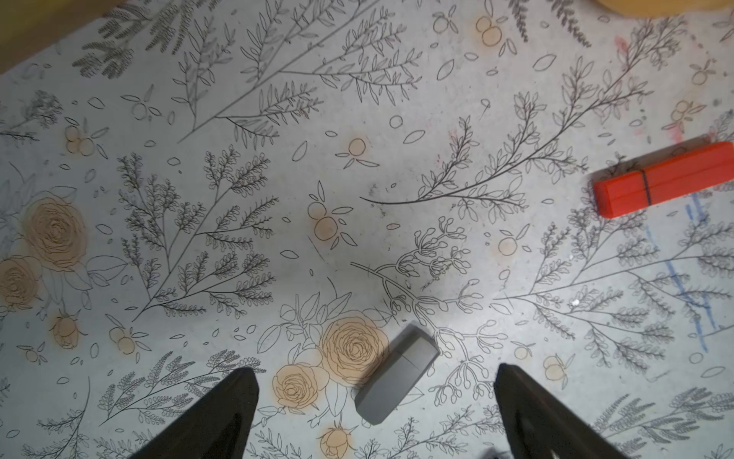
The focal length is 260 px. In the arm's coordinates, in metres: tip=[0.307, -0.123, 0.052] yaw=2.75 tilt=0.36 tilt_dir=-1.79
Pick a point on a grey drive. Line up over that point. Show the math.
Grey drive: at (397, 374)
Where the gripper would land: (376, 320)
Offset right in the picture: about 0.011 m
Offset up in the picture: about -0.025 m
Picture right, in the arm's axes = (cos(yaw), sin(yaw)) = (cos(2.75), sin(2.75)) = (-0.924, 0.382)
Picture up, in the arm's axes = (-sin(yaw), cos(yaw)) = (-0.382, -0.924)
Move = offset right * picture right + offset up * picture up = 0.011 * (-0.924, 0.382) + (-0.025) * (-0.382, -0.924) = (-0.001, 0.027) m
Goal = tip + move = (0.307, -0.123) + (-0.001, 0.027) = (0.306, -0.096) m
Distance to move = sqrt((-0.001)^2 + 0.027^2) = 0.027 m
Lined up before the move (within 0.02 m)? 0.027 >= 0.02, so no
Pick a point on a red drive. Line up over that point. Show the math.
Red drive: at (667, 178)
Where the gripper would land: (376, 320)
Offset right in the picture: about 0.130 m
Offset up in the picture: about 0.069 m
Picture right, in the arm's axes = (cos(yaw), sin(yaw)) = (cos(2.75), sin(2.75)) = (-0.924, 0.382)
Picture up, in the arm's axes = (-sin(yaw), cos(yaw)) = (-0.382, -0.924)
Move = offset right * picture right + offset up * picture up = 0.130 * (-0.924, 0.382) + 0.069 * (-0.382, -0.924) = (-0.146, -0.014) m
Goal = tip + move = (0.307, -0.123) + (-0.146, -0.014) = (0.161, -0.137) m
Distance to move = sqrt((-0.146)^2 + (-0.014)^2) = 0.147 m
Lined up before the move (within 0.02 m)? 0.147 >= 0.02, so no
